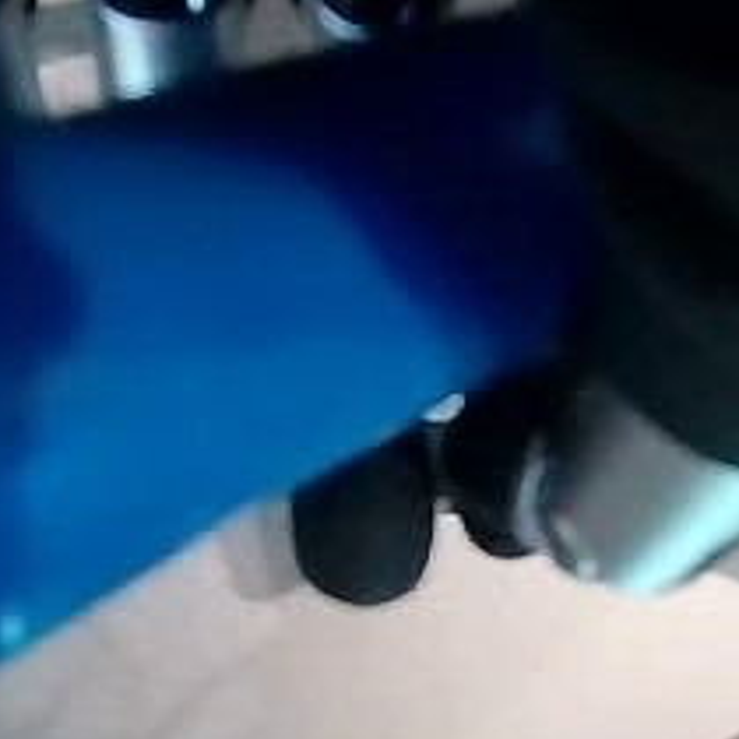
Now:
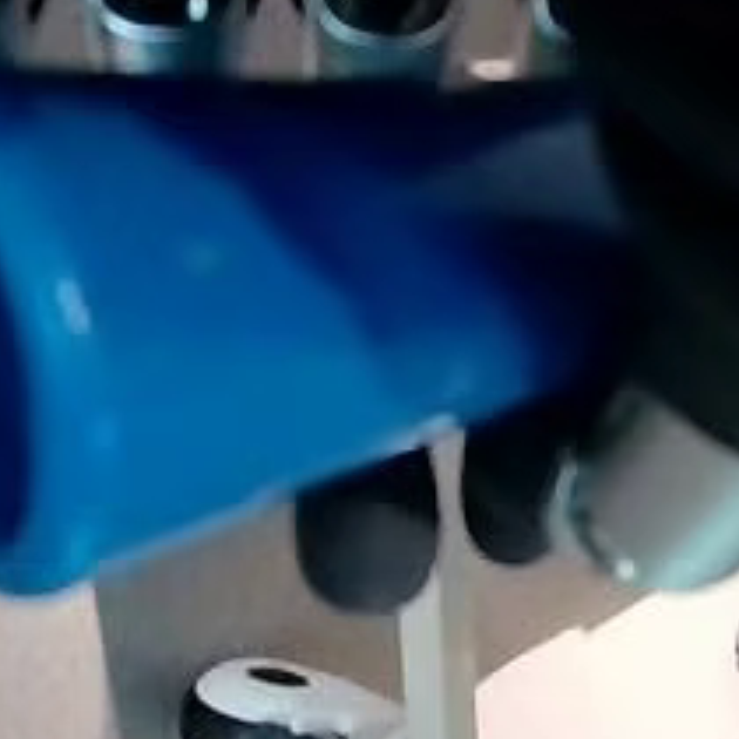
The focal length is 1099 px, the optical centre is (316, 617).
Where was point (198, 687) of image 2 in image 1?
hidden
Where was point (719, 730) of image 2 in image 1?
out of view
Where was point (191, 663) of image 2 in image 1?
hidden
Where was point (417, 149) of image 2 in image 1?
on the gripper
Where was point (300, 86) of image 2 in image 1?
on the gripper
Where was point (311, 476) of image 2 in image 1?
on the gripper
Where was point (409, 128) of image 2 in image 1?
on the gripper
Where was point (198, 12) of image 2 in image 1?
on the gripper
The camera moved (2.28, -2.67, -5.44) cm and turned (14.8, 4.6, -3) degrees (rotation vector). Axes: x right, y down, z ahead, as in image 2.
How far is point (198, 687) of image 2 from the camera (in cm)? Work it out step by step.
In image 1: hidden, so can't triangulate
Depth by eye ≈ 71.4 cm
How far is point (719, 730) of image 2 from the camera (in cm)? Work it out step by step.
In image 1: out of view, so can't triangulate
Depth by eye ≈ 128.0 cm
